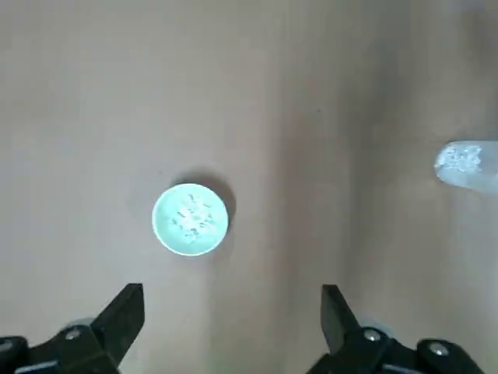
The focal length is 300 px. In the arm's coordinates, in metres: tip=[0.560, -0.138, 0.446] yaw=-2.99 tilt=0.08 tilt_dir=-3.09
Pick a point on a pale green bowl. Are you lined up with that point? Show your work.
Pale green bowl: at (189, 213)
Spot straight below the gripper: (231, 186)
Offset right in the picture ≈ -0.081 m
Offset up in the picture ≈ -0.049 m
Picture right, in the arm's axes = (cos(yaw), sin(yaw)) = (cos(-2.99), sin(-2.99)) = (-0.989, -0.151)
Picture up, in the arm's axes = (-sin(yaw), cos(yaw)) = (0.151, -0.989)
Move = offset right × picture right + offset up × picture up = -0.081 × (-0.989, -0.151) + (-0.049) × (0.151, -0.989) = (0.073, 0.061) m
Target = tip + move = (0.560, -0.138) + (0.073, 0.061) = (0.633, -0.077) m
Distance to move = √(0.073² + 0.061²) = 0.095 m
Lined up (within 0.02 m)? 0.095 ≥ 0.02, so no
